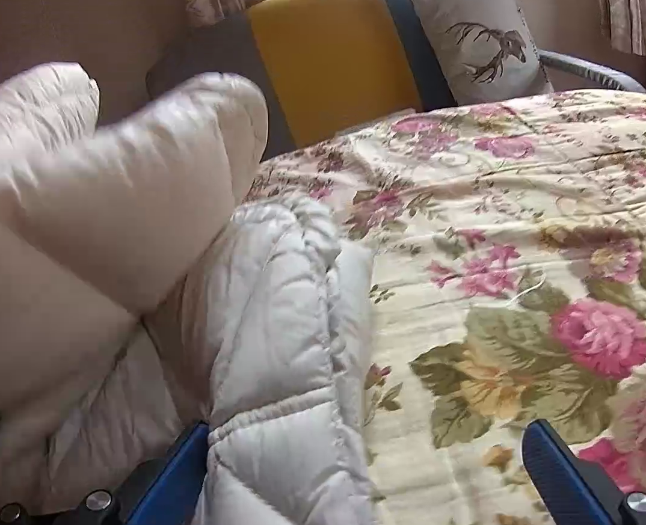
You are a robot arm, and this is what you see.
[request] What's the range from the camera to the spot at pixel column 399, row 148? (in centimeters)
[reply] 40.0 cm
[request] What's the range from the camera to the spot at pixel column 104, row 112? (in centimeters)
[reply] 130.7 cm
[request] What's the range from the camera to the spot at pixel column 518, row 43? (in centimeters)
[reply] 79.8 cm
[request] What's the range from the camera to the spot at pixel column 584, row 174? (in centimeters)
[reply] 26.3 cm
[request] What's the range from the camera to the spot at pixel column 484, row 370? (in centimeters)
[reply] 15.5 cm
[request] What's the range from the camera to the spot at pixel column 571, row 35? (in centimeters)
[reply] 104.9 cm
